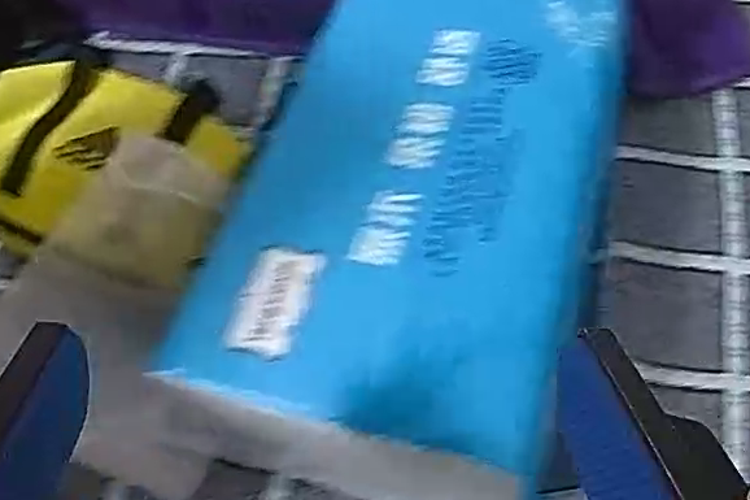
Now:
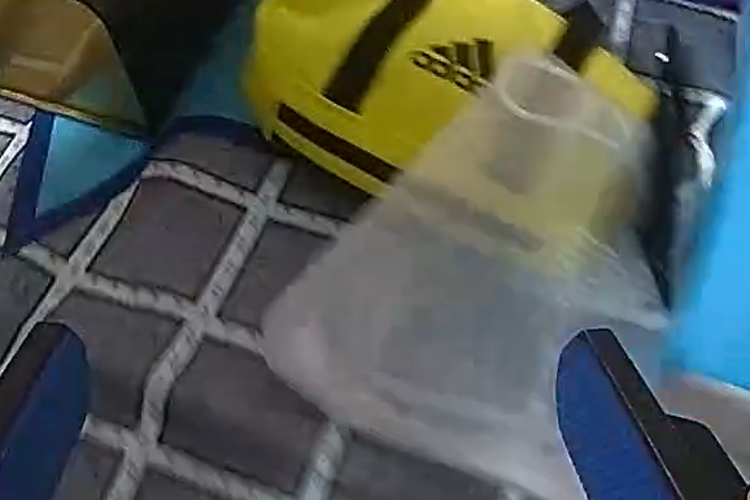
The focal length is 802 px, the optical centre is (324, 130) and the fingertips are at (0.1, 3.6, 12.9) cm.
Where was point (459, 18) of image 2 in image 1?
[97, 113]
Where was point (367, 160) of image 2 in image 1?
[30, 234]
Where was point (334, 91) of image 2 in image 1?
[3, 185]
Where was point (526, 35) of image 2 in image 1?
[146, 118]
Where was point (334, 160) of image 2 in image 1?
[12, 237]
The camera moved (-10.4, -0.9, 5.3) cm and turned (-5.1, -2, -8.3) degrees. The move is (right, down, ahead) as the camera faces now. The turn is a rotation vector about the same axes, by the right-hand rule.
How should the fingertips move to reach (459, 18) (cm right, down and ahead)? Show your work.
In image 1: (97, 113)
Lens distortion: small
With the camera's turn undone = (97, 113) rotated by (5.1, 2, 8.3) degrees = (135, 11)
Parallax in x = 135 − 459 = -324 px
Pixels from centre = 135 − 324 = -189 px
Depth = (focal length × move right − pixels from centre × move ahead) / parallax = (802 × (-10.4) − (-189) × 5.3) / (-324) = (-8340.8 − (-1001.7)) / (-324) = -7339.1 / (-324) = 22.7 cm
Right of the camera = (x − centre x) × depth / focal length = (459 − 324) × 22.7 / 802 = 3.8 cm
Down from the camera = (y − centre y) × depth / focal length = (18 − 130) × 22.7 / 802 = -3.2 cm
Offset = (right, down, depth) − fingertips = (3.8, -3.2, 22.7) − (0.1, 3.6, 12.9) = (3.7, -6.8, 9.8) cm
Between the fingers? no
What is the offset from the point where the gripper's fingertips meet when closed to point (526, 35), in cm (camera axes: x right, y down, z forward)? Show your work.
In image 1: (146, 118)
Lens distortion: small
With the camera's turn undone = (146, 118) rotated by (5.1, 2, 8.3) degrees = (183, 23)
Parallax in x = 183 − 526 = -343 px
Pixels from centre = 183 − 324 = -141 px
Depth = (focal length × move right − pixels from centre × move ahead) / parallax = (802 × (-10.4) − (-141) × 5.3) / (-343) = (-8340.8 − (-747.3)) / (-343) = -7593.5 / (-343) = 22.1 cm
Right of the camera ≈ 5.7 cm
Down from the camera ≈ -2.7 cm
Offset = (right, down, depth) − fingertips = (5.7, -2.7, 22.1) − (0.1, 3.6, 12.9) = (5.6, -6.3, 9.2) cm
Between the fingers? no
